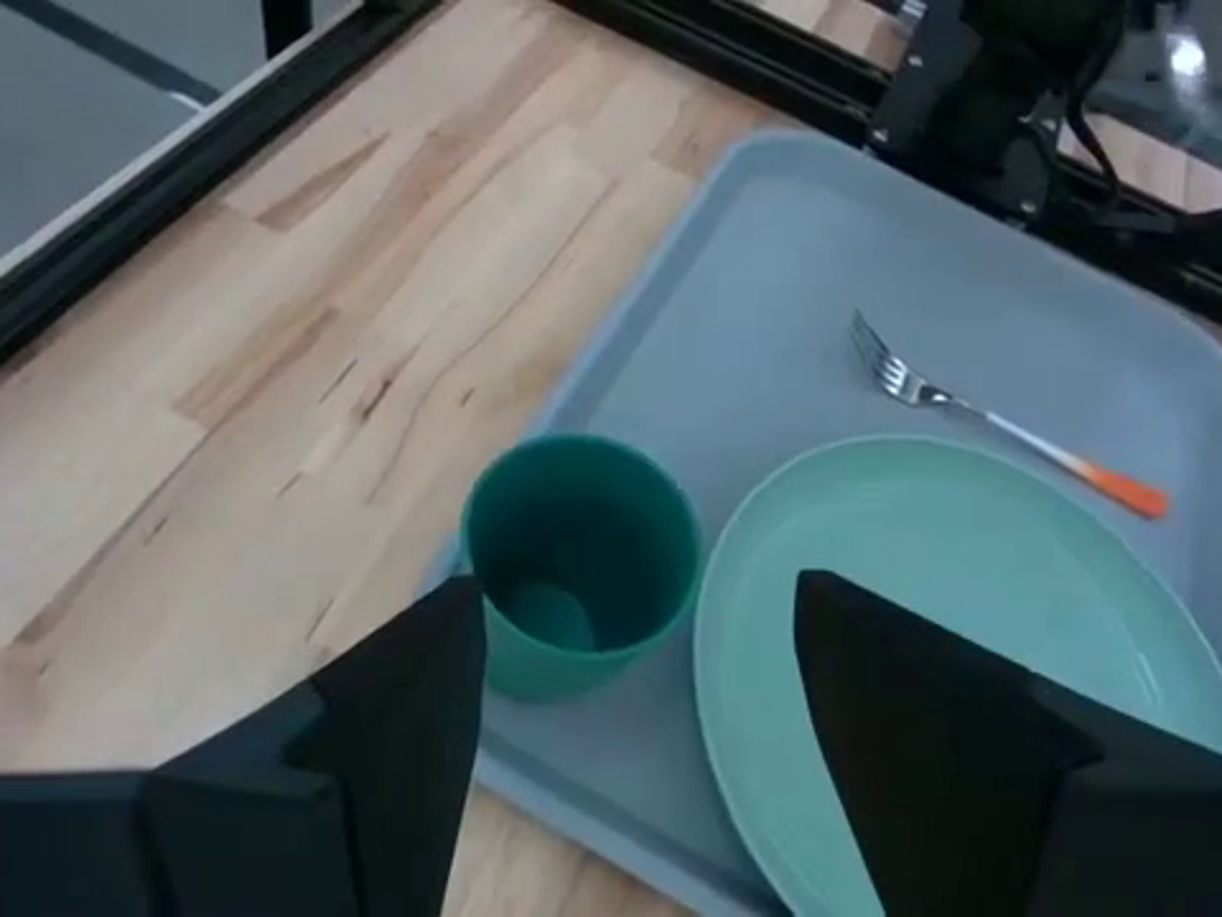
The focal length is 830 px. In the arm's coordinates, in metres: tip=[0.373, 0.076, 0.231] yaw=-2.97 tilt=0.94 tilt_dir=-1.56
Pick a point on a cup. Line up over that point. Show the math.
Cup: pixel (581, 518)
Spot straight below the gripper: (462, 861)
Offset right in the image: about 0.032 m
Offset up in the image: about 0.111 m
Image right, in the arm's axes = (cos(yaw), sin(yaw)) = (cos(-2.97), sin(-2.97)) = (-0.985, -0.171)
Image up, in the arm's axes = (-sin(yaw), cos(yaw)) = (0.171, -0.985)
Move = offset right * image right + offset up * image up = 0.032 * (-0.985, -0.171) + 0.111 * (0.171, -0.985) = (-0.013, -0.115) m
Goal = tip + move = (0.373, 0.076) + (-0.013, -0.115) = (0.360, -0.039) m
Distance to move = sqrt((-0.013)^2 + (-0.115)^2) = 0.116 m
Lined up already (within 0.02 m)? 0.116 >= 0.02, so no
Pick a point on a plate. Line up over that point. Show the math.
Plate: pixel (907, 513)
Spot straight below the gripper: (462, 861)
Offset right in the image: about 0.206 m
Offset up in the image: about 0.156 m
Image right, in the arm's axes = (cos(yaw), sin(yaw)) = (cos(-2.97), sin(-2.97)) = (-0.985, -0.171)
Image up, in the arm's axes = (-sin(yaw), cos(yaw)) = (0.171, -0.985)
Move = offset right * image right + offset up * image up = 0.206 * (-0.985, -0.171) + 0.156 * (0.171, -0.985) = (-0.176, -0.189) m
Goal = tip + move = (0.373, 0.076) + (-0.176, -0.189) = (0.197, -0.113) m
Distance to move = sqrt((-0.176)^2 + (-0.189)^2) = 0.258 m
Lined up already (within 0.02 m)? 0.258 >= 0.02, so no
